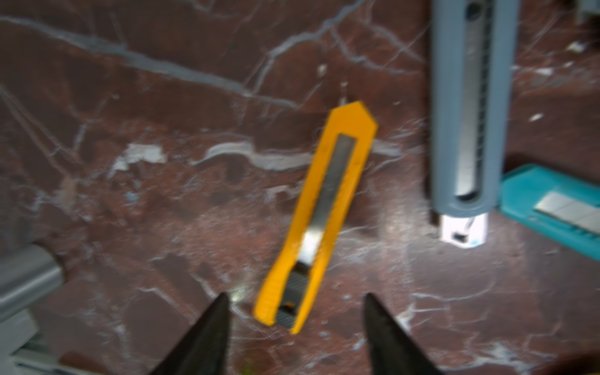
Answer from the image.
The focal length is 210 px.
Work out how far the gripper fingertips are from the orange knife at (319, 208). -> 4.6 cm
